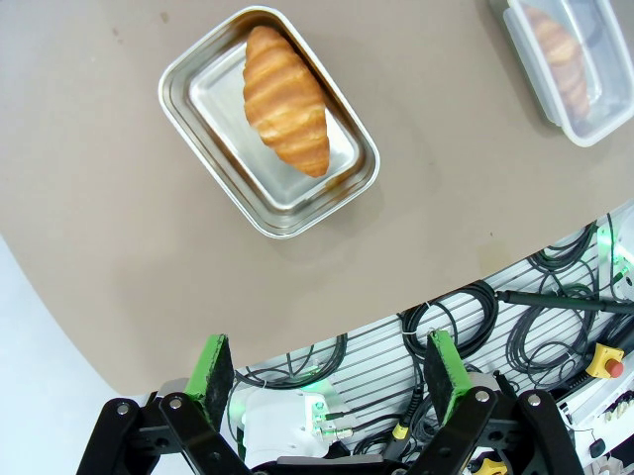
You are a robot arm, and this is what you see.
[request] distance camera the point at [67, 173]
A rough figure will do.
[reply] From where the picture was taken, the point at [67, 173] is about 341 mm away.
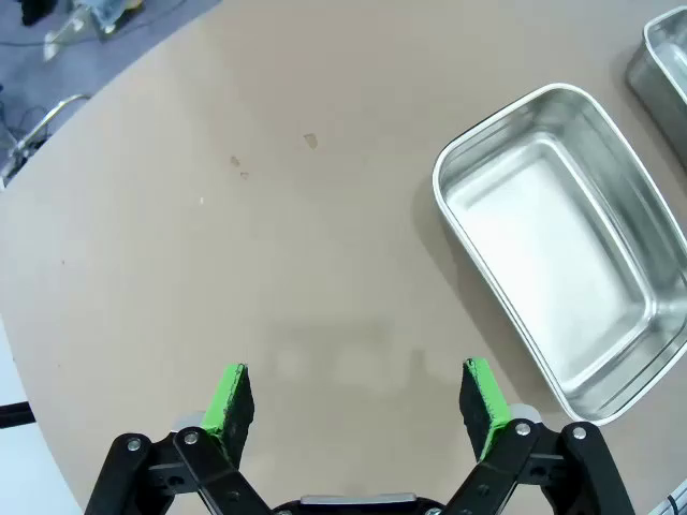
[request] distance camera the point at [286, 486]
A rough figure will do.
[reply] From where the picture was taken, the point at [286, 486] is about 241 mm away.
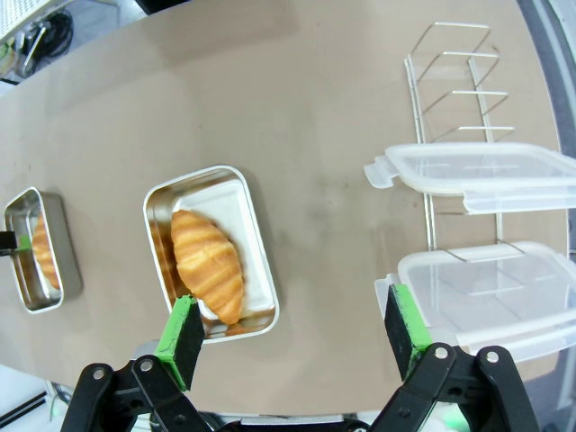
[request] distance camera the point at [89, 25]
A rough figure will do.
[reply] From where the picture was taken, the point at [89, 25] is about 1444 mm away.
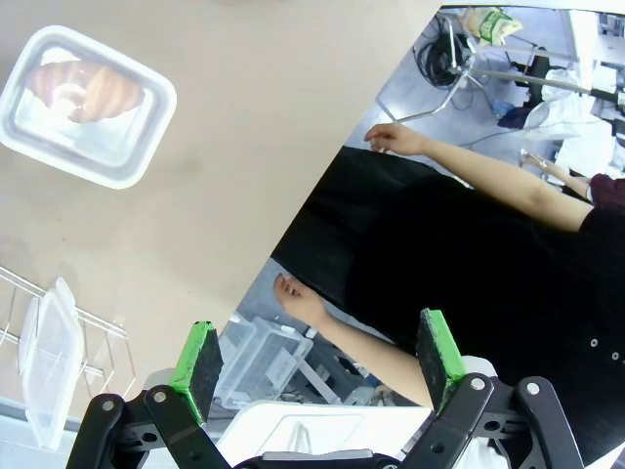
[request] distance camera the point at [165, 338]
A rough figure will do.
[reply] From where the picture was taken, the point at [165, 338] is about 521 mm away.
